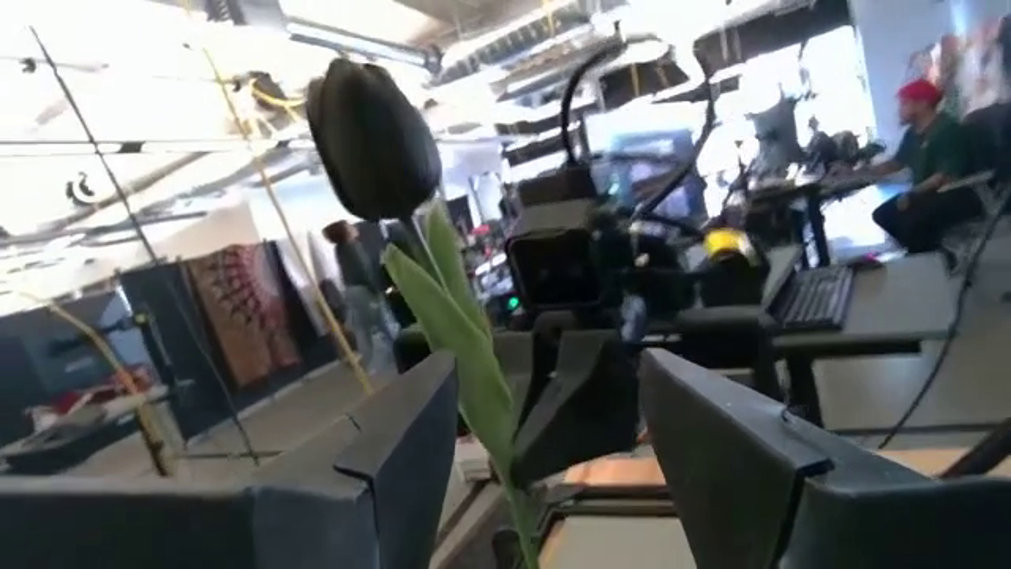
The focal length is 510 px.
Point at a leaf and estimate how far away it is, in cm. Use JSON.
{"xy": [439, 234], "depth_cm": 15.7}
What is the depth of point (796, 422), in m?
0.070
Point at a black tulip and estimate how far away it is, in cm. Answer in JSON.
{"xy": [373, 139], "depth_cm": 14.1}
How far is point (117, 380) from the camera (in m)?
2.270
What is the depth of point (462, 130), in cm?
537.7
